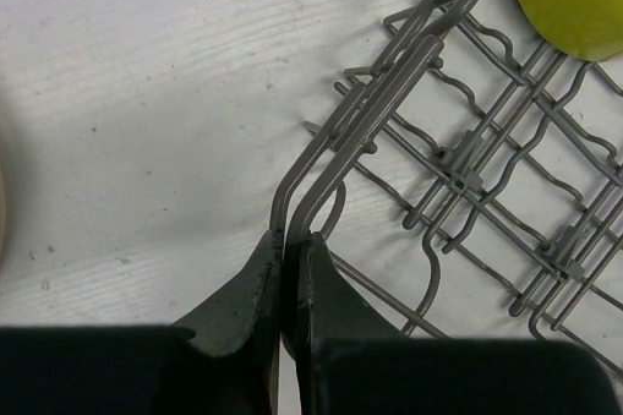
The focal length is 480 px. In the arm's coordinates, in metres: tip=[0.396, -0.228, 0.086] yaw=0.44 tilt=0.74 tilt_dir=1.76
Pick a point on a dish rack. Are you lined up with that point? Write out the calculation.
Dish rack: at (464, 175)
Going straight down, the gripper lands at: (263, 217)
Offset right in the picture ≈ 0.100 m
Offset up in the picture ≈ 0.018 m
Picture right, in the arm's axes = (cos(yaw), sin(yaw)) = (cos(0.44), sin(0.44)) = (0.905, 0.426)
Picture up, in the arm's axes = (-sin(yaw), cos(yaw)) = (-0.426, 0.905)
Move = offset right × picture right + offset up × picture up = 0.100 × (0.905, 0.426) + 0.018 × (-0.426, 0.905) = (0.083, 0.059) m
Goal = tip + move = (0.396, -0.228) + (0.083, 0.059) = (0.479, -0.169) m
Distance to move = √(0.083² + 0.059²) = 0.102 m
Lined up (within 0.02 m)? 0.102 ≥ 0.02, so no
